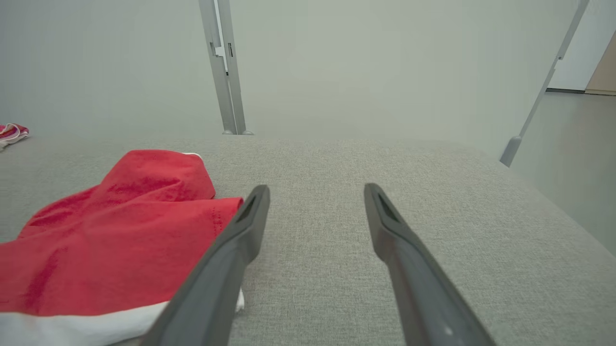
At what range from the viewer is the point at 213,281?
0.207 ft

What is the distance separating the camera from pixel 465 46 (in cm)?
66.8

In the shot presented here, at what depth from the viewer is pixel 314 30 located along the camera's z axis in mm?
647

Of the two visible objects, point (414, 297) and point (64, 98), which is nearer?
point (414, 297)

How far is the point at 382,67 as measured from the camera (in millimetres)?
701

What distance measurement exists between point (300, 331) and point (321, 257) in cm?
6.4

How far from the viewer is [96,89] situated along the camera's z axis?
0.730 metres

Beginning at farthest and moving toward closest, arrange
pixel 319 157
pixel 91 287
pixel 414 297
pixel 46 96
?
pixel 46 96 > pixel 319 157 > pixel 91 287 > pixel 414 297

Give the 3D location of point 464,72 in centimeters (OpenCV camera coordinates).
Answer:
(47.4, -30.2, 70.7)

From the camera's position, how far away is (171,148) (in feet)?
1.302

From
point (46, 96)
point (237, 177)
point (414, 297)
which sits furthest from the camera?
point (46, 96)

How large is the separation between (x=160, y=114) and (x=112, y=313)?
765 mm

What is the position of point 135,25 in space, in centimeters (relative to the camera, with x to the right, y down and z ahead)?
(-47.8, -41.0, 64.0)

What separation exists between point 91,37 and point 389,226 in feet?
3.140

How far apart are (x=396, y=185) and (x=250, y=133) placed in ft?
1.991

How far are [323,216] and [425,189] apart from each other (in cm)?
15.0

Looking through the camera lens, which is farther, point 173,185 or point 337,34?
point 337,34

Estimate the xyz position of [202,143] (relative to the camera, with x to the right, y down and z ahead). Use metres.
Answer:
(-0.184, -0.050, 0.418)

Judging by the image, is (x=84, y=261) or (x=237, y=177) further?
(x=237, y=177)

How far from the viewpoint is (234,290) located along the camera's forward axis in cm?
7.1

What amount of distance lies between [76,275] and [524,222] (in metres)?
0.439

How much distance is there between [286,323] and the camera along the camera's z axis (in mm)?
175

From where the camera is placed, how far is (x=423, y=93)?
0.742 meters
